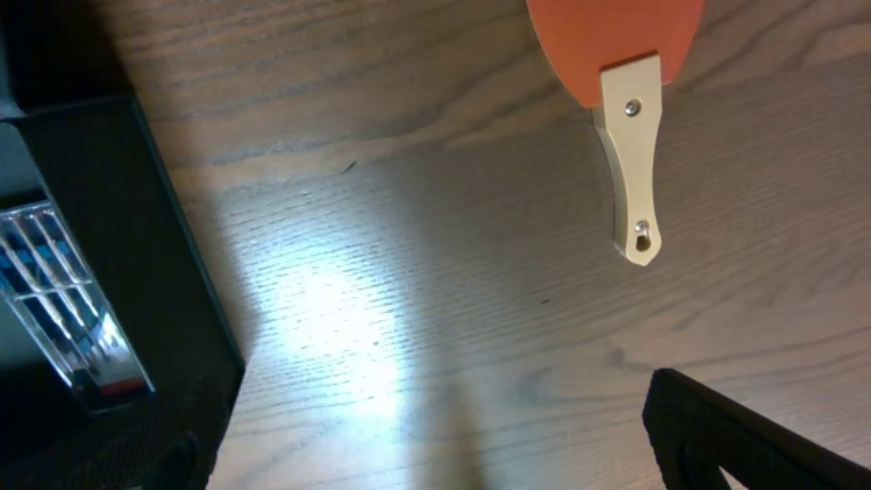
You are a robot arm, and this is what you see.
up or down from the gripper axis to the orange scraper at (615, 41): up
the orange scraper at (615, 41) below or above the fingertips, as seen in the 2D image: above
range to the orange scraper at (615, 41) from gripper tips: 8.6 in
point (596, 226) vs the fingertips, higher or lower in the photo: higher
